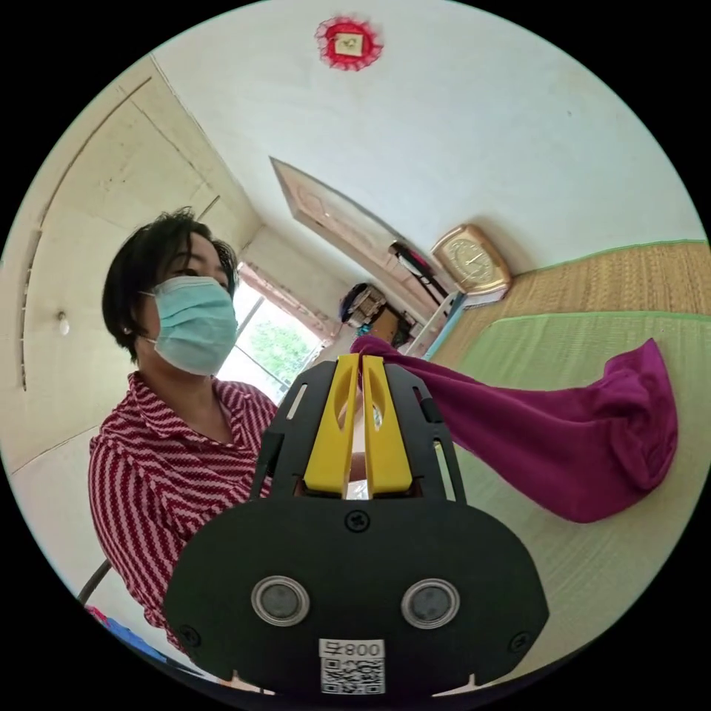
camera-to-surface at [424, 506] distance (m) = 0.05
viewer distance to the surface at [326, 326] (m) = 3.11
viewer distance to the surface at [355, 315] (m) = 2.41
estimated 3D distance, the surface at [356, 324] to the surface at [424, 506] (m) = 2.54
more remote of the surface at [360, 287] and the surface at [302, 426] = surface at [360, 287]
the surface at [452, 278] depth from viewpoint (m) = 1.11
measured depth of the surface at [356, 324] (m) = 2.53
